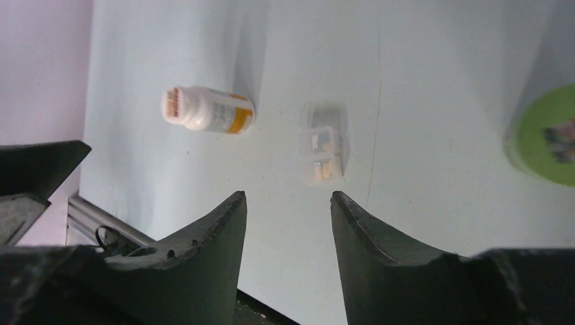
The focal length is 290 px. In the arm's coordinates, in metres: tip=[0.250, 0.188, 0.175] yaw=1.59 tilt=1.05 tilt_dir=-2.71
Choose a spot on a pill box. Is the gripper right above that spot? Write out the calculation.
Pill box: pixel (321, 149)
Going straight down, the gripper lands at: (387, 186)
Offset right in the picture ~ -0.071 m
Offset up in the picture ~ 0.039 m
Picture right, in the arm's axes = (cos(yaw), sin(yaw)) = (cos(1.59), sin(1.59)) = (-0.019, 1.000)
Picture up, in the arm's axes = (-sin(yaw), cos(yaw)) = (-1.000, -0.019)
Move = offset right * picture right + offset up * picture up = -0.071 * (-0.019, 1.000) + 0.039 * (-1.000, -0.019) = (-0.038, -0.072) m
Goal = tip + move = (0.250, 0.188) + (-0.038, -0.072) = (0.212, 0.116) m
Length of the move = sqrt((-0.038)**2 + (-0.072)**2) = 0.081 m
Lined up (within 0.02 m)? 0.081 >= 0.02, so no
